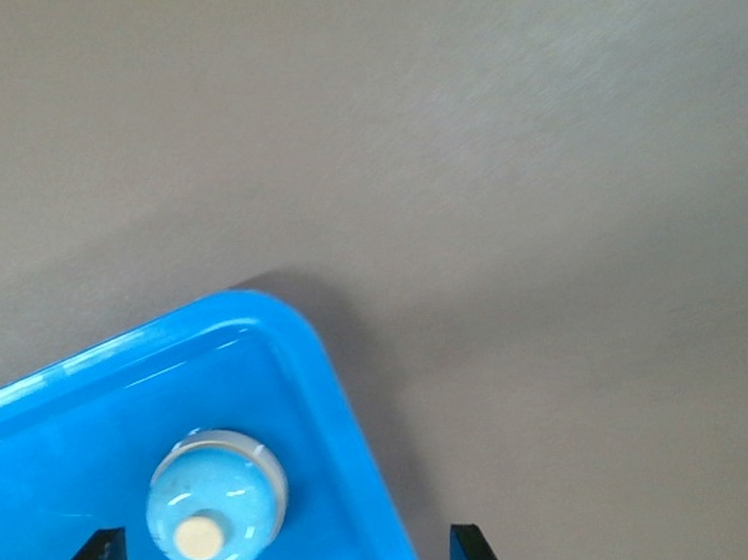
> Can the hand, opened 1 in, get around the bell?
A) Yes
B) No
B) No
